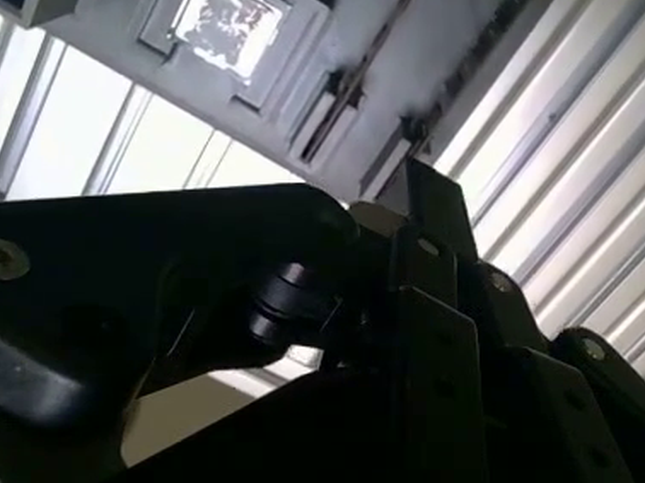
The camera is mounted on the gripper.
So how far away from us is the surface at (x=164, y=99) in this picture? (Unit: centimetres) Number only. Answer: 29.6
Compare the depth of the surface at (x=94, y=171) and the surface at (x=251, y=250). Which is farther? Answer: surface at (x=94, y=171)
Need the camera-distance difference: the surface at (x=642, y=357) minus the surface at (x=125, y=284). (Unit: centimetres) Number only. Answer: 26.2
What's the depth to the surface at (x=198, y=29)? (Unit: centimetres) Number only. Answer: 26.7
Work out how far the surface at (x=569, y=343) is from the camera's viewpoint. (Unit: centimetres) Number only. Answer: 10.9
